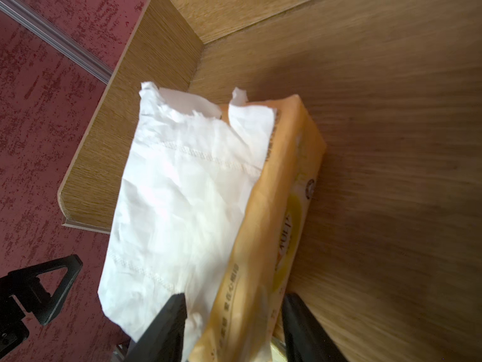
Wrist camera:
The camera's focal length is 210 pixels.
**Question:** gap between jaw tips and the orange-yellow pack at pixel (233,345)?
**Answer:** 14 mm.

